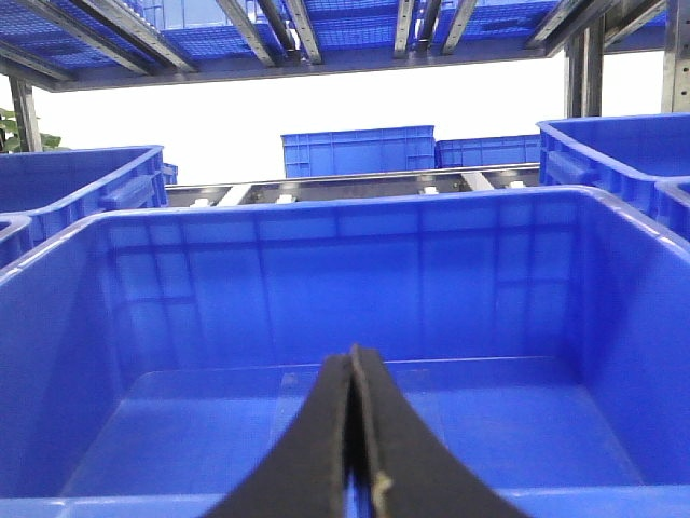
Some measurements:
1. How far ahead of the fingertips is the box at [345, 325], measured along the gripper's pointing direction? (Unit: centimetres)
I'd say 32.9 centimetres.
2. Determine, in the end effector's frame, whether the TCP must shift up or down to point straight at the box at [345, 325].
The gripper should go down.
